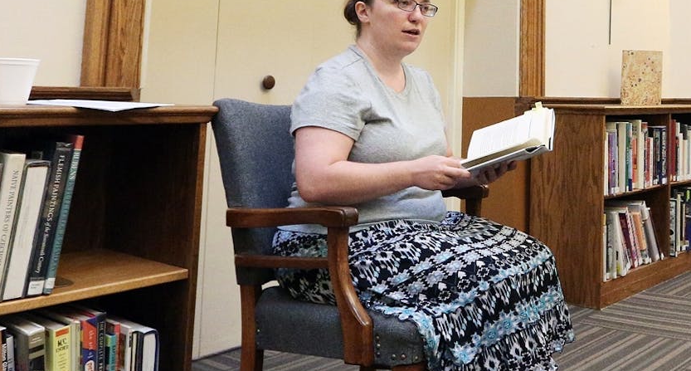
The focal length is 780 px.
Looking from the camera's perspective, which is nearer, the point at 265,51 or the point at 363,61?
the point at 363,61

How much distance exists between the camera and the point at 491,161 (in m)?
1.50

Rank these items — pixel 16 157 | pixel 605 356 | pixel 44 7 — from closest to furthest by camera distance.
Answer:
1. pixel 16 157
2. pixel 44 7
3. pixel 605 356

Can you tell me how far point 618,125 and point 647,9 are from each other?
56.4 inches

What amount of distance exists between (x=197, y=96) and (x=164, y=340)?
107 cm

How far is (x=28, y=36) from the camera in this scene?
197 centimetres

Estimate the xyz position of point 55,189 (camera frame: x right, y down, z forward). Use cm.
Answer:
(-53, 1, 148)

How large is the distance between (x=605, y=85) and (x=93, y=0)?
10.0 feet

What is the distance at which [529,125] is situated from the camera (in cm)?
152

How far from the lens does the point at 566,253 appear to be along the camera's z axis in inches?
137

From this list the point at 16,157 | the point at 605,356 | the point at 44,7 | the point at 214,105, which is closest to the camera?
the point at 16,157

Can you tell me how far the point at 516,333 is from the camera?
1.55 m

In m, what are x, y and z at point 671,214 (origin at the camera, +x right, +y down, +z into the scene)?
(1.69, 0.15, 3.93)

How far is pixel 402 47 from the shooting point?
1738 millimetres

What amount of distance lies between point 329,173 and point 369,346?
339 millimetres

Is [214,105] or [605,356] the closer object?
[214,105]

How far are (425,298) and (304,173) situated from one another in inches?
13.5

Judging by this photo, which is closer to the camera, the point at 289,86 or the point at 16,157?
the point at 16,157

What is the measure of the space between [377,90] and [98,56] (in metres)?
0.83

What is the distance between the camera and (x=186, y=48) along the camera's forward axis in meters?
2.57

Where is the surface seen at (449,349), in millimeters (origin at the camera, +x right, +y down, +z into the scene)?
(190, 299, 1406)

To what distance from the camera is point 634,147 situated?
3.68 metres

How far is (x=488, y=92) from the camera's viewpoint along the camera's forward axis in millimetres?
3732
